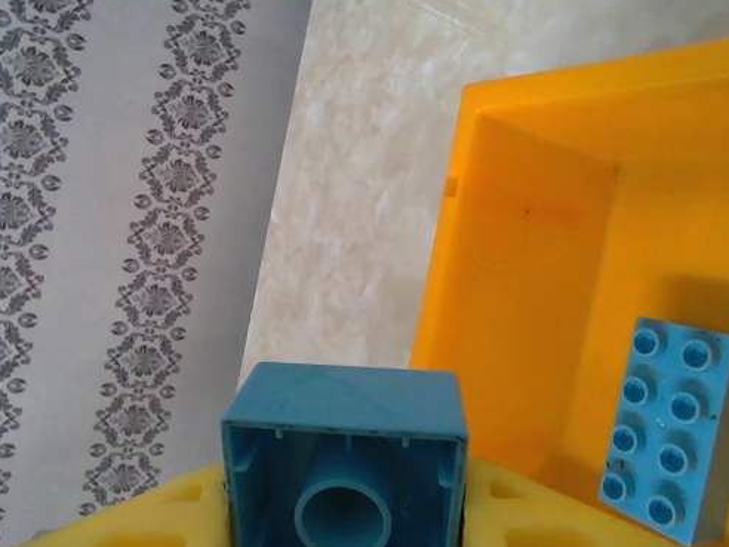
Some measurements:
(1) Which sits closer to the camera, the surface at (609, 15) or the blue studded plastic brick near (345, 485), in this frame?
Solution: The blue studded plastic brick near (345, 485)
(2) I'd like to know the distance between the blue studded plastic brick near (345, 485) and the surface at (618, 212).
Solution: 0.191 m
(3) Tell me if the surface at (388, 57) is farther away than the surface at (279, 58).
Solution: No
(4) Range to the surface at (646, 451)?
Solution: 0.188 m
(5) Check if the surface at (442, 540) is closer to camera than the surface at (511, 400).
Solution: Yes
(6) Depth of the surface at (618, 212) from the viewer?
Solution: 0.230 m
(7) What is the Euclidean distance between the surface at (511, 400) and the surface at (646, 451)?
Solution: 0.048 m
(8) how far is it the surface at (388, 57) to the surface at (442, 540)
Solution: 0.358 m
